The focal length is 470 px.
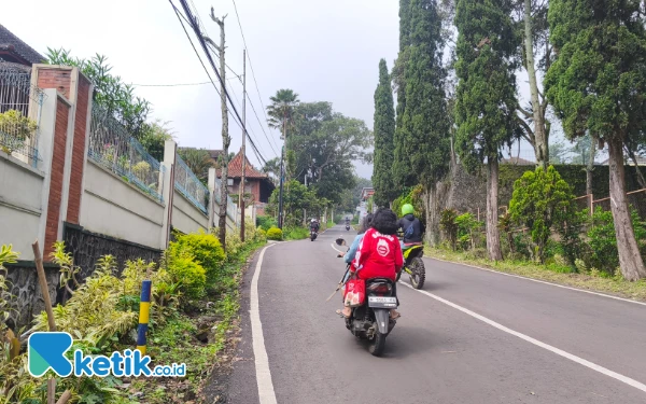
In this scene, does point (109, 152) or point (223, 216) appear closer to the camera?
point (109, 152)

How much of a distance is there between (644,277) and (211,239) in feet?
34.9

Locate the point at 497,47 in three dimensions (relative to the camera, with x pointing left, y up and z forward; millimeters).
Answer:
(-6837, 6017, 18422)

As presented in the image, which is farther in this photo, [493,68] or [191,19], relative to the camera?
[493,68]

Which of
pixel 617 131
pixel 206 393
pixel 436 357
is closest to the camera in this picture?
pixel 206 393

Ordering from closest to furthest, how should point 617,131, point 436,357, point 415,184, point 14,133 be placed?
point 436,357 < point 14,133 < point 617,131 < point 415,184

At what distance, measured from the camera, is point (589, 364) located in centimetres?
498

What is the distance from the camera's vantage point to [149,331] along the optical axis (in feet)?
20.4

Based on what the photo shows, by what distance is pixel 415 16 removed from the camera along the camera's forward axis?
88.5ft

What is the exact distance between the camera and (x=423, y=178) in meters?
27.2

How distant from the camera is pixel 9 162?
6.11 metres

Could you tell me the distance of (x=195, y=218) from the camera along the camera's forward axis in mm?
19078

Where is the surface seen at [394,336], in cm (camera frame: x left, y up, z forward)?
(-95, -178, 625)

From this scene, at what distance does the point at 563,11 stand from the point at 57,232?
1360 cm

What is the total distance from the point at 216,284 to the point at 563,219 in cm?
1072

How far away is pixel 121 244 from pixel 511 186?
23.3m

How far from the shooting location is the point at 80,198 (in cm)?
819

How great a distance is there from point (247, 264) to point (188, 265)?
747cm

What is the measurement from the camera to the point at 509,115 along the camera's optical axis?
59.7 feet

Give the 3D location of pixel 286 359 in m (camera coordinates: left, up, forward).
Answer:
(0.41, -1.79, 5.37)

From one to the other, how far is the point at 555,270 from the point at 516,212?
101 inches

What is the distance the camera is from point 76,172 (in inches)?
318

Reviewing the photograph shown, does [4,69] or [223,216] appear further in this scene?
[223,216]
